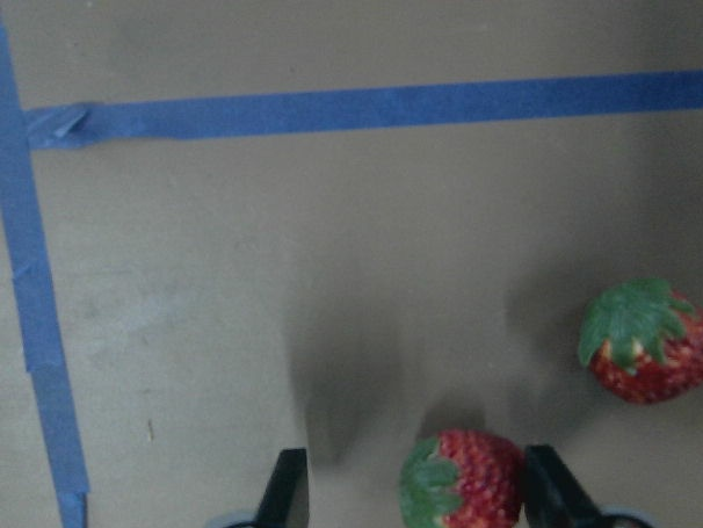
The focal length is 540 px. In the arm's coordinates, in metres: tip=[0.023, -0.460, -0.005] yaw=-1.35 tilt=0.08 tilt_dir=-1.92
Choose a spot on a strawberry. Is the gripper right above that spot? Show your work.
Strawberry: at (459, 482)
Spot straight below the gripper: (413, 474)
Offset right in the image ≈ 0.008 m
Offset up in the image ≈ 0.013 m
Image right, in the arm's axes = (cos(yaw), sin(yaw)) = (cos(-1.35), sin(-1.35)) = (0.219, -0.976)
Image up, in the arm's axes = (-sin(yaw), cos(yaw)) = (0.976, 0.219)
Move = offset right × image right + offset up × image up = 0.008 × (0.219, -0.976) + 0.013 × (0.976, 0.219) = (0.014, -0.005) m
Goal = tip + move = (0.023, -0.460) + (0.014, -0.005) = (0.037, -0.465) m
Distance to move = √(0.014² + (-0.005)²) = 0.015 m
Lined up (within 0.02 m)? 0.015 < 0.02, so yes
